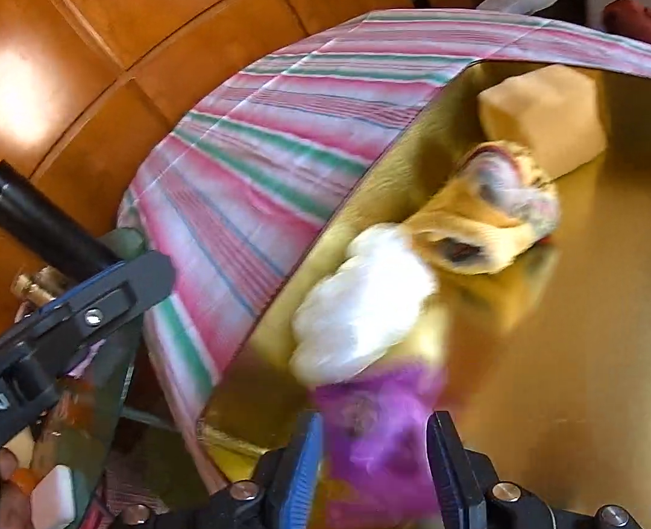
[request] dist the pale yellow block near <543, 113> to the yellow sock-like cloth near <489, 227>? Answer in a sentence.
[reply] Measured point to point, the pale yellow block near <543, 113> and the yellow sock-like cloth near <489, 227> are 7.8 cm apart.
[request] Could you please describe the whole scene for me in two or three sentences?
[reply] A shiny gold tray rests on a striped pink, white and green cloth, holding a tan block-like item, a rolled yellow cloth-like item, a white plastic-looking bundle and a purple packet. Two dark gripper fingers, one with a blue inner surface, reach in from the bottom edge. Orange-brown floor tiles and another dark mechanical arm can be seen on the left.
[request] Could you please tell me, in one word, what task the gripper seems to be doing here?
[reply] Grasping
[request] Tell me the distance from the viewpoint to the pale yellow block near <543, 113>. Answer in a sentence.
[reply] The pale yellow block near <543, 113> sits 15.4 cm from the camera.
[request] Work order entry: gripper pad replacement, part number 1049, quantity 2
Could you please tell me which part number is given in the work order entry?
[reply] Part number 1049
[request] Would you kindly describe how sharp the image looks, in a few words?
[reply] Somewhat soft and blurry
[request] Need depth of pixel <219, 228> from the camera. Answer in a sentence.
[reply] The distance between the lens and pixel <219, 228> is 32.2 cm.
